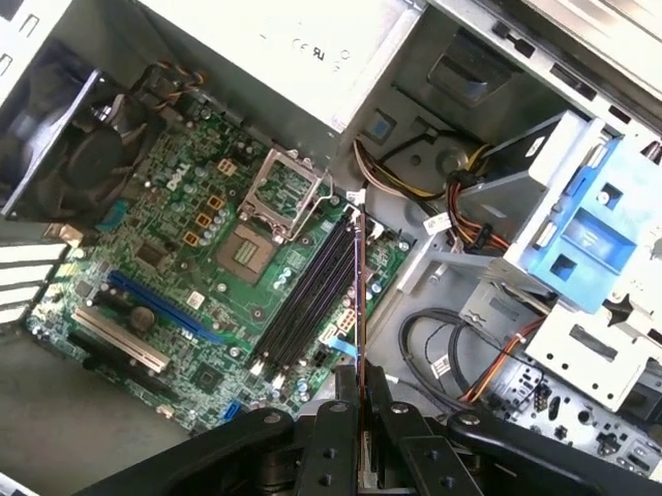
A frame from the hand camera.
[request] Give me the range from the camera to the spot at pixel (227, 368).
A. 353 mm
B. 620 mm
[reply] A.
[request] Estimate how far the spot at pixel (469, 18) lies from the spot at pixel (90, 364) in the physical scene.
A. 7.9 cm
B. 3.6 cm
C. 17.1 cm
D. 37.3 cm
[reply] D.
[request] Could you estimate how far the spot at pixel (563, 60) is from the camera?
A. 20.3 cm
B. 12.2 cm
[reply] A.
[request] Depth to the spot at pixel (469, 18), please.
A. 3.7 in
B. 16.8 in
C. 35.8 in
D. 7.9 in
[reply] D.
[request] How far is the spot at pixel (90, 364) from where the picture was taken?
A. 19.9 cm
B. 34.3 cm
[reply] B.
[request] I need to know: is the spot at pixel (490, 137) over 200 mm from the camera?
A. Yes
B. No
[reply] A.
